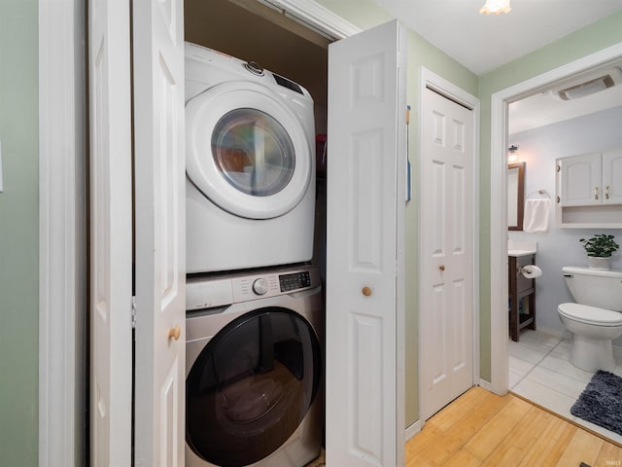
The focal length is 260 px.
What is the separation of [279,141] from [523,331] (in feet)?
11.4

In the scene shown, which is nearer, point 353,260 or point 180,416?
point 180,416

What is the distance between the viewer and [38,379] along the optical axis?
651 millimetres

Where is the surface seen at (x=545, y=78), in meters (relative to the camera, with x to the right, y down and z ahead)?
(1.47, -0.97, 1.62)

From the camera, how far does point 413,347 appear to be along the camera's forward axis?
5.01ft

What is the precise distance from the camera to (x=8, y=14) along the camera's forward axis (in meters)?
0.61

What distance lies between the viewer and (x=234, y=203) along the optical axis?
906mm

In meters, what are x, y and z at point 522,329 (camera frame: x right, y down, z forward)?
(2.40, 1.09, 2.94)

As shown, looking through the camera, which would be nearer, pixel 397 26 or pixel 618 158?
pixel 397 26

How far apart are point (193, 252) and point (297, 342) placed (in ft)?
1.89

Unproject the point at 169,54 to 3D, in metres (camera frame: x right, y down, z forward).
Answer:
(-0.33, -0.42, 0.61)

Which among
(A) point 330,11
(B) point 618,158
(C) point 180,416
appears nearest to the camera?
(C) point 180,416

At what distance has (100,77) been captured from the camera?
51 centimetres

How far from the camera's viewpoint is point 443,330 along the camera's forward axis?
1.70m

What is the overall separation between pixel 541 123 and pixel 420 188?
2.55 m

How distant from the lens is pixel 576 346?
2236mm

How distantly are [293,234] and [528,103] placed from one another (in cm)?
278

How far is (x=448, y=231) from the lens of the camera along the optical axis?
1.73 m

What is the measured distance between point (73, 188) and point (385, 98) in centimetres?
105

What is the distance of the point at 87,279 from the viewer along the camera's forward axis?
718mm

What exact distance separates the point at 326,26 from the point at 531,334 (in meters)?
3.59

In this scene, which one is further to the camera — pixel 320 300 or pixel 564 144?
pixel 564 144

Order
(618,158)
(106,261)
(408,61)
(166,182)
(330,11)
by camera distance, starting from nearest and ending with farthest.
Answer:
1. (106,261)
2. (166,182)
3. (330,11)
4. (408,61)
5. (618,158)
